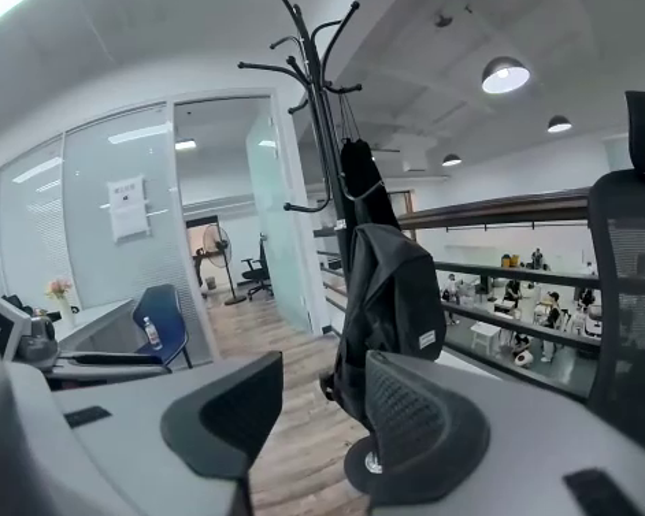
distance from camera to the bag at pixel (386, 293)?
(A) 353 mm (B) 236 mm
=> (A) 353 mm
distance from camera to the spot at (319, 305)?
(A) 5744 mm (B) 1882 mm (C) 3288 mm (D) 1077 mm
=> (B) 1882 mm
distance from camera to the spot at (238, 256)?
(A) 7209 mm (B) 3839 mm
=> (B) 3839 mm
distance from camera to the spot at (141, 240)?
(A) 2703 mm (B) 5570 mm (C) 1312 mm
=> (C) 1312 mm
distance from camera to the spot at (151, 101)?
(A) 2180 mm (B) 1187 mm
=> (B) 1187 mm
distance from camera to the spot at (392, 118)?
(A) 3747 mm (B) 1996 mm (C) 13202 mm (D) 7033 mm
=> (A) 3747 mm
